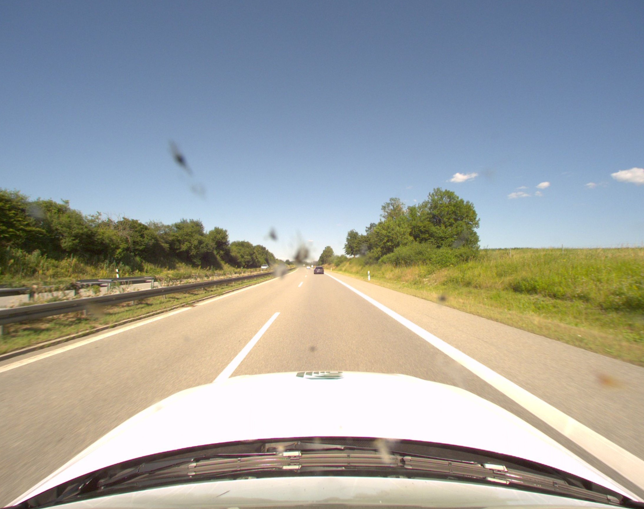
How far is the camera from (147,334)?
643cm

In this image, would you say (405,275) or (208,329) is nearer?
(208,329)

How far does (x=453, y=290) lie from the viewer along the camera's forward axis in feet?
57.6

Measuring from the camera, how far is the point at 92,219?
35.2m

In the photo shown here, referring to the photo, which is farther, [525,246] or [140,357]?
[525,246]

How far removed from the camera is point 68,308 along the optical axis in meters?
6.66

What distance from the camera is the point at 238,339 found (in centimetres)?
582

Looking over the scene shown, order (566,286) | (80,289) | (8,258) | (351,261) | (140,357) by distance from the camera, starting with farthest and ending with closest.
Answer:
(351,261)
(8,258)
(566,286)
(80,289)
(140,357)

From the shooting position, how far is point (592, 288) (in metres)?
10.2

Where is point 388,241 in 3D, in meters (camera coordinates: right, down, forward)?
(11.05, -1.99, 47.55)

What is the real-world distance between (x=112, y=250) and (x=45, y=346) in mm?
33120

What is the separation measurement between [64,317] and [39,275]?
2249 cm

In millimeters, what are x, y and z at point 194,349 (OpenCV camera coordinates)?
(-2371, 1738, 5182)

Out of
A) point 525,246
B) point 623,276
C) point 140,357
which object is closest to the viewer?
point 140,357

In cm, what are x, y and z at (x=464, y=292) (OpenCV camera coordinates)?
(803, 213, 1619)

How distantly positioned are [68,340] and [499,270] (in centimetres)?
1927

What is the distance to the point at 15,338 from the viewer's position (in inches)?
214

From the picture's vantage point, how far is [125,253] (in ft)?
119

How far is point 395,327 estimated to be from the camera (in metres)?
6.75

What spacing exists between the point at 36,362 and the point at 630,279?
626 inches

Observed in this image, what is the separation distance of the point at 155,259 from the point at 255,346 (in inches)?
1796

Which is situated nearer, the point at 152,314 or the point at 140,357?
the point at 140,357

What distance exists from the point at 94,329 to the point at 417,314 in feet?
27.8
